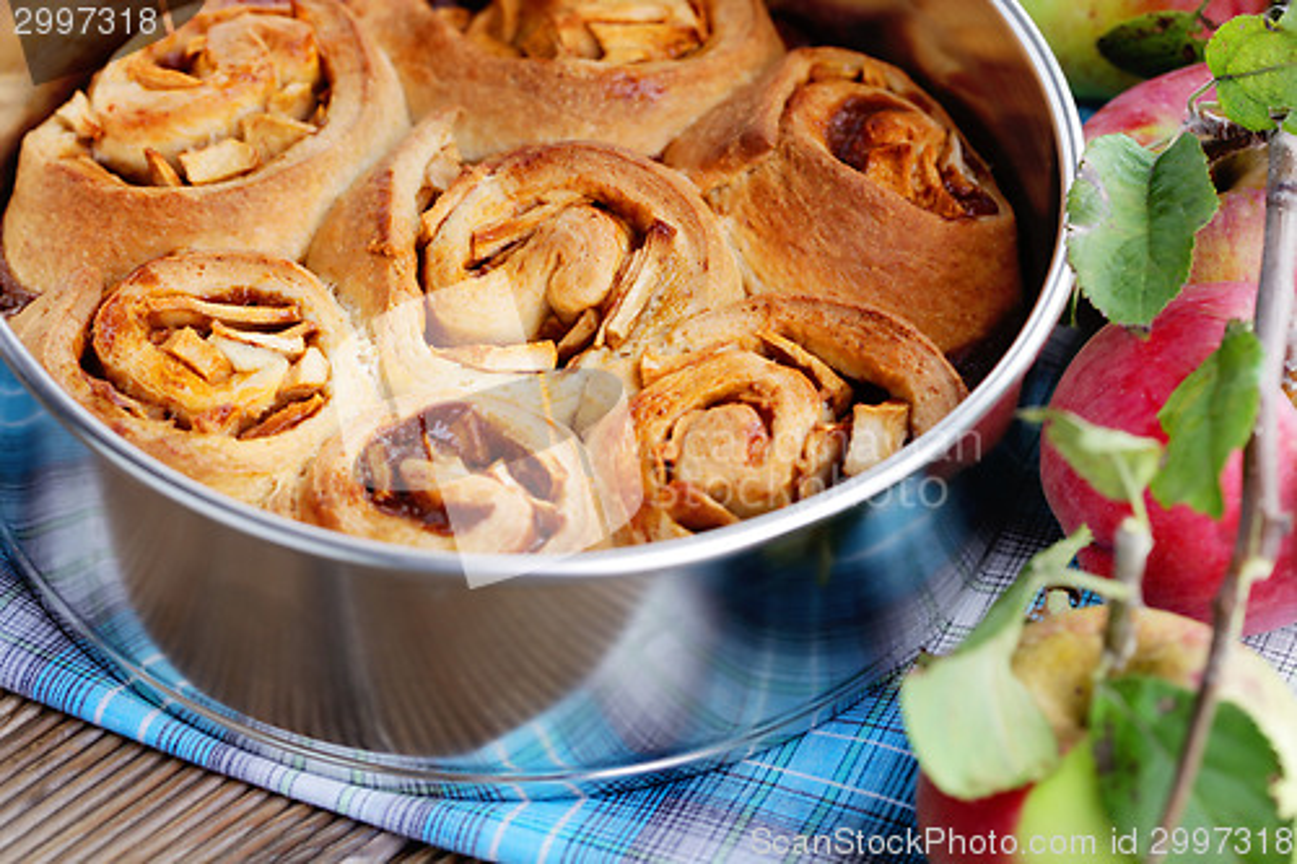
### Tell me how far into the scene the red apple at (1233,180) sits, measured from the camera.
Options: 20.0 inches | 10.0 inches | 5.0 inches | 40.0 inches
20.0 inches

